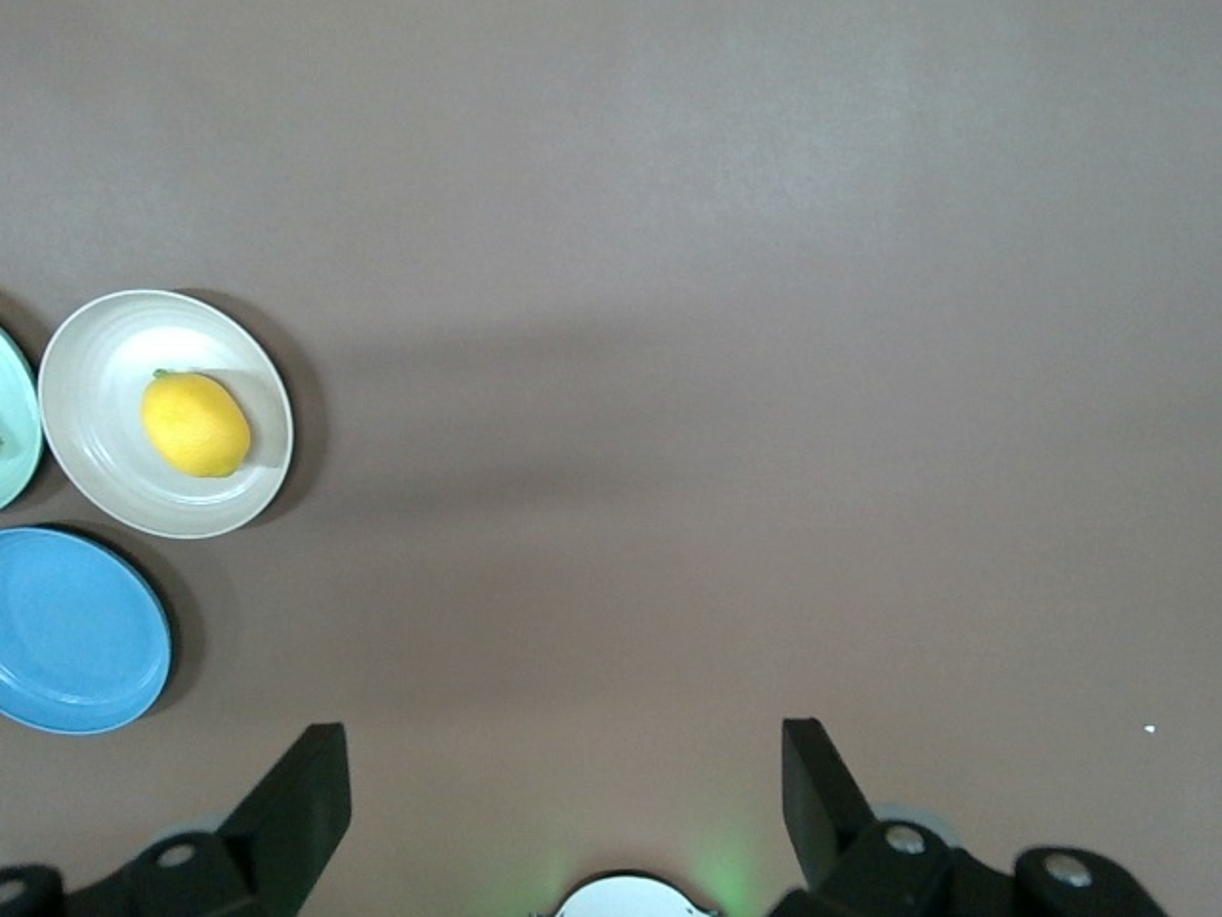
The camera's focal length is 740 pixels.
The lemon @ <197, 423>: how wide?
a: 0.041 metres b: 0.085 metres
=> b
What would you say the width of the beige plate @ <96, 365> is?
a: 0.061 metres b: 0.354 metres c: 0.197 metres d: 0.110 metres
=> c
How far apart, point to point, are the lemon @ <197, 423> and the beige plate @ <96, 365>?
a: 0.223 metres b: 0.059 metres c: 0.114 metres
=> c
